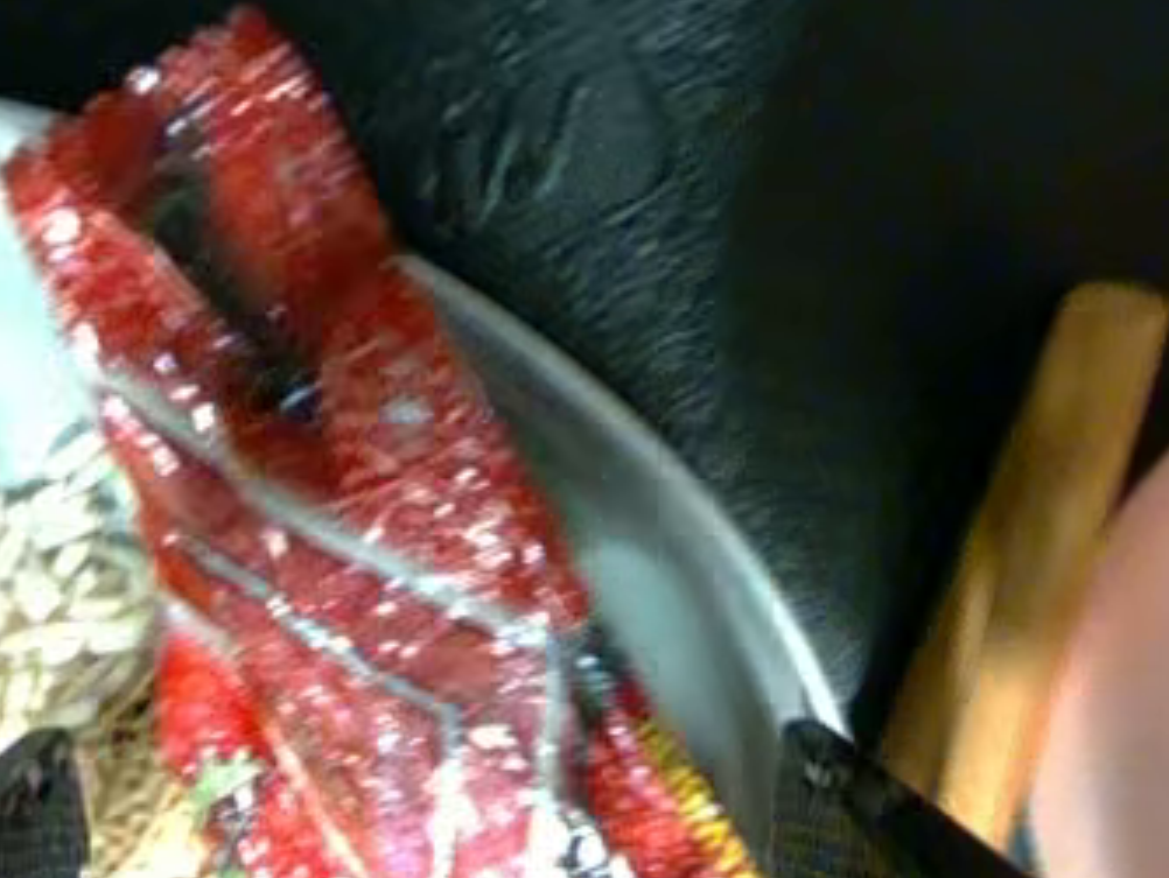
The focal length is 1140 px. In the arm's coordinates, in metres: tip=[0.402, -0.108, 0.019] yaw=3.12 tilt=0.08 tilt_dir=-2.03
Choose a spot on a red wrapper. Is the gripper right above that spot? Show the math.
Red wrapper: pixel (330, 592)
Going straight down, the gripper lands at: (425, 785)
Gap right in the picture ≈ -0.007 m
Gap up in the picture ≈ 0.021 m
Picture right, in the arm's axes = (cos(yaw), sin(yaw)) = (cos(3.12), sin(3.12)) = (-1.000, 0.022)
Picture up, in the arm's axes = (-sin(yaw), cos(yaw)) = (-0.022, -1.000)
Move = gap right × picture right + gap up × picture up = -0.007 × (-1.000, 0.022) + 0.021 × (-0.022, -1.000) = (0.007, -0.021) m
Goal = tip + move = (0.402, -0.108) + (0.007, -0.021) = (0.409, -0.129) m
Distance to move = √(0.007² + (-0.021)²) = 0.022 m
Lined up (within 0.02 m)? 0.022 ≥ 0.02, so no
